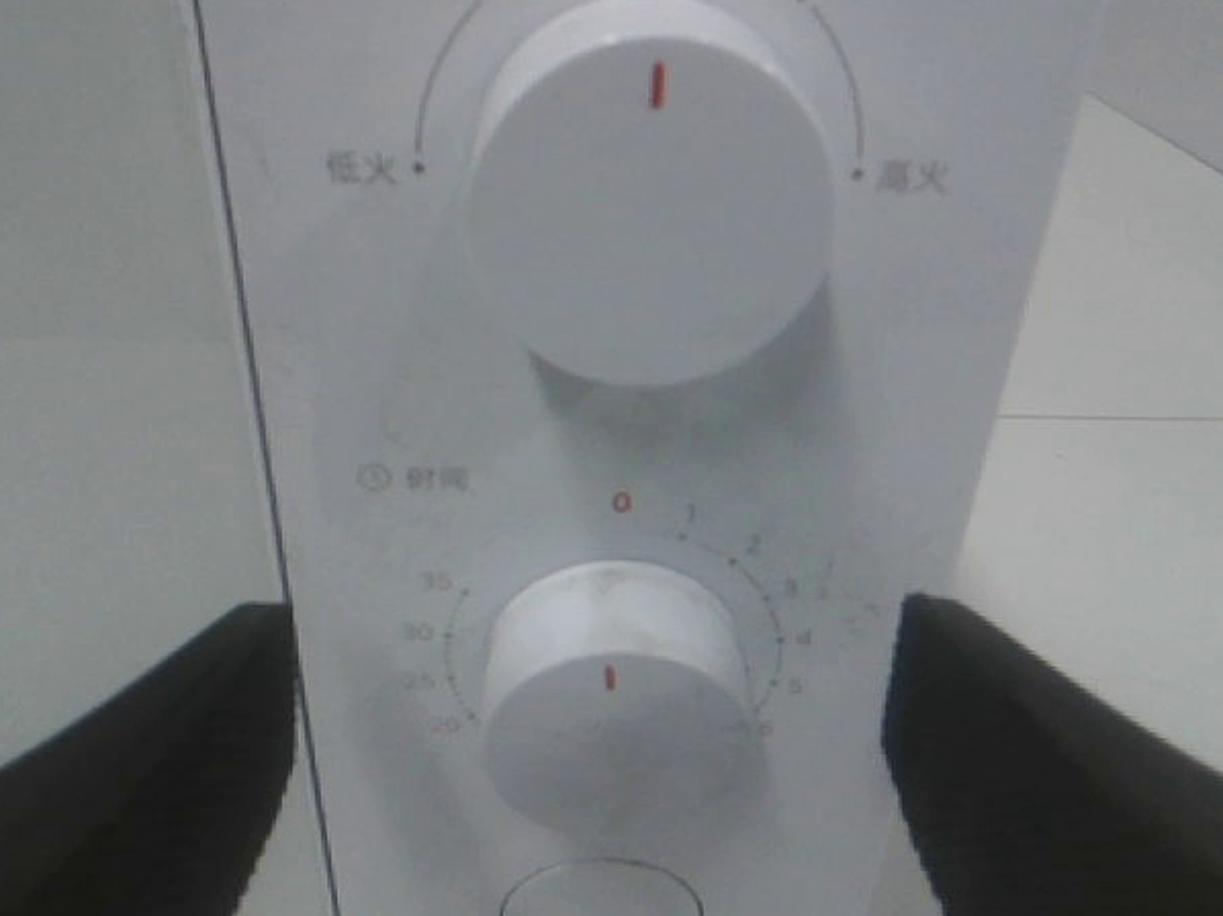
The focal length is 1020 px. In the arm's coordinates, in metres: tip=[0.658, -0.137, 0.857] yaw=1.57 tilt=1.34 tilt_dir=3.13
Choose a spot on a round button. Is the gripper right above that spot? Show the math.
Round button: at (598, 908)
Where the gripper would land: (586, 784)
Offset right in the picture ≈ 0.006 m
Offset up in the picture ≈ 0.017 m, ignoring height (the point only appears below the landing spot because of the viewpoint)
Picture right, in the arm's axes = (cos(yaw), sin(yaw)) = (cos(1.57), sin(1.57)) = (0.001, 1.000)
Picture up, in the arm's axes = (-sin(yaw), cos(yaw)) = (-1.000, 0.001)
Move = offset right × picture right + offset up × picture up = 0.006 × (0.001, 1.000) + 0.017 × (-1.000, 0.001) = (-0.017, 0.006) m
New position = tip + move = (0.658, -0.137) + (-0.017, 0.006) = (0.641, -0.131) m
Distance to move = √((-0.017)² + 0.006²) = 0.018 m
Lined up (within 0.02 m)? 0.018 < 0.02, so yes
